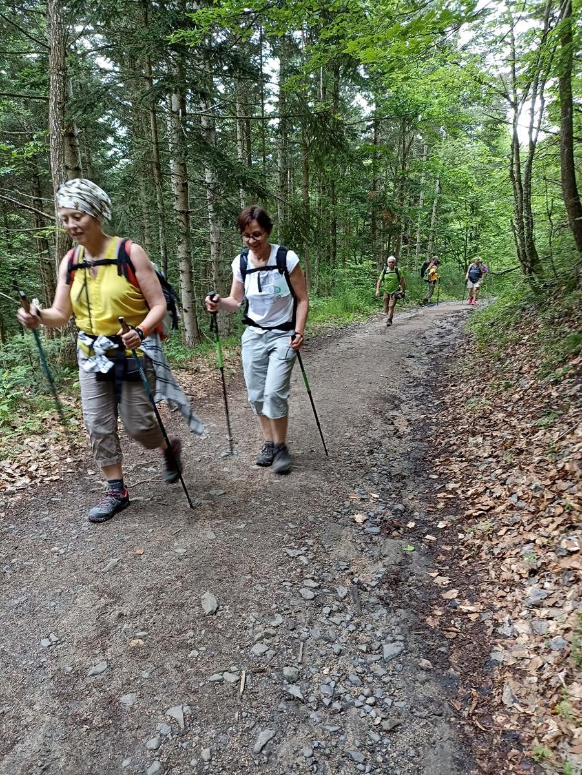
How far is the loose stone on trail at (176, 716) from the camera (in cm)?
221.9
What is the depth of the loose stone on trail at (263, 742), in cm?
211.5
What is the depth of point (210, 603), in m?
2.900
